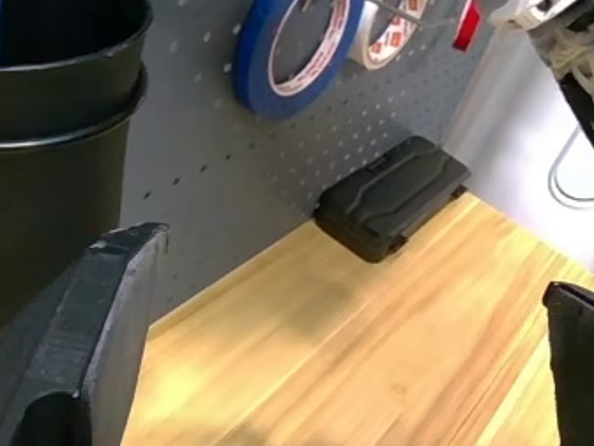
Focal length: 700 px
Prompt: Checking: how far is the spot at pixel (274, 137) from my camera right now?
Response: approximately 49.9 cm

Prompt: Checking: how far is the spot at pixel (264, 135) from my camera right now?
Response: approximately 48.5 cm

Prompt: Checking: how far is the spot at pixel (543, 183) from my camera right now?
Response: approximately 107.9 cm

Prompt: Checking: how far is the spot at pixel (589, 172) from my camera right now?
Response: approximately 104.7 cm

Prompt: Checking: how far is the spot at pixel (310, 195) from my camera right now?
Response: approximately 62.2 cm

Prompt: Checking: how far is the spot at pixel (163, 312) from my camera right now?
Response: approximately 51.9 cm

